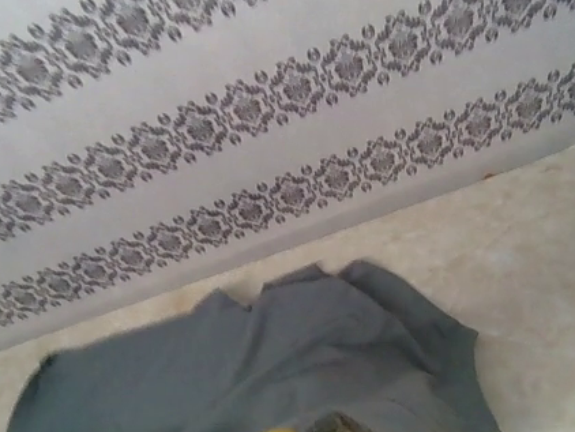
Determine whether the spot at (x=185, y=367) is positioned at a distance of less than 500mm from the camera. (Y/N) N.
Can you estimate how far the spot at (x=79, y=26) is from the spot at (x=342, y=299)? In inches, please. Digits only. 15.2
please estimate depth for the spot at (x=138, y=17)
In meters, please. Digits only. 0.533
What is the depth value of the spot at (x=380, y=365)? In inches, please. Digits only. 20.2
